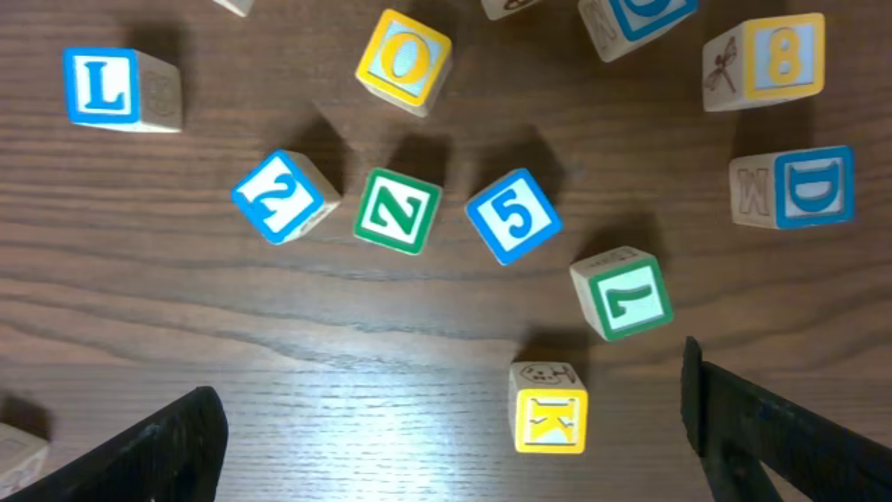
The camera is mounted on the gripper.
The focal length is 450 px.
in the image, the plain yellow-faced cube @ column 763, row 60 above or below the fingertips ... above
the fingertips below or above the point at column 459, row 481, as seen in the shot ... above
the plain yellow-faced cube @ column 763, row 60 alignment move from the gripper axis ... right by 4.9 inches; up by 2.6 inches
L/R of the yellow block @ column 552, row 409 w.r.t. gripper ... right
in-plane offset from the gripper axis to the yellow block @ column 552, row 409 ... right by 1.9 inches; down by 2.9 inches
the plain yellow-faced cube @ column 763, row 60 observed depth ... 6.9 inches
